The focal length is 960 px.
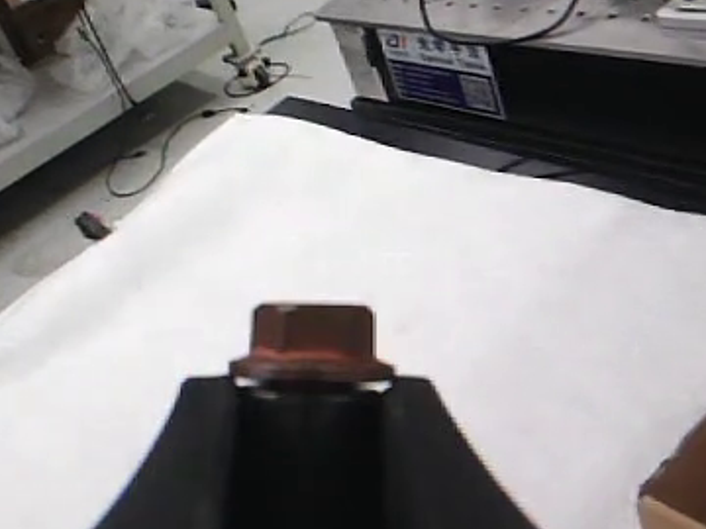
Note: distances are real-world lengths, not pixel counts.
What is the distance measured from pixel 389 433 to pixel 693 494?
29.5 centimetres

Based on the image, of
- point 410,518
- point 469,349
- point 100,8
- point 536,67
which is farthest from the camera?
point 100,8

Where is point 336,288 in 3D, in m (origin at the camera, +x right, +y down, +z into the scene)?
(-0.010, 0.014, 0.572)

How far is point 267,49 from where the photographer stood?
2.568m

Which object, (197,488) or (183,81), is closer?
(197,488)

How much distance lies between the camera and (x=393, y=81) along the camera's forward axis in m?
0.775

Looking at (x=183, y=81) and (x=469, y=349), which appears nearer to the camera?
(x=469, y=349)

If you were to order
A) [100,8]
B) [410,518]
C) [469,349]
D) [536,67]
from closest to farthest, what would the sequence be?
1. [410,518]
2. [469,349]
3. [536,67]
4. [100,8]

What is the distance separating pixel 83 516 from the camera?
0.504 meters

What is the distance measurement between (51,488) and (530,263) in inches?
11.35

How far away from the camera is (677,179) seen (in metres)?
0.578

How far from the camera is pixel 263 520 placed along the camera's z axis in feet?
0.352

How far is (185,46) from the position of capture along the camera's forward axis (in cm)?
237.7

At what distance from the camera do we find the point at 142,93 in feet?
7.665

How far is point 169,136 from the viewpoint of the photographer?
2355mm

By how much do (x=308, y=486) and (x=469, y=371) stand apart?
0.384m

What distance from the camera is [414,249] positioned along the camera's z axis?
1.881 feet

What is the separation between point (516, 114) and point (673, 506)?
14.76 inches

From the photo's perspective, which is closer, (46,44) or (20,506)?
(20,506)

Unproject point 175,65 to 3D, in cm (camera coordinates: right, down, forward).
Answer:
(-44.9, -50.3, 236.9)

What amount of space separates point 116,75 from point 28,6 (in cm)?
37.8

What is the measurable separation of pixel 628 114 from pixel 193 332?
0.301m

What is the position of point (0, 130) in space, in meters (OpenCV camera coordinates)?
(-0.832, -0.316, 2.210)
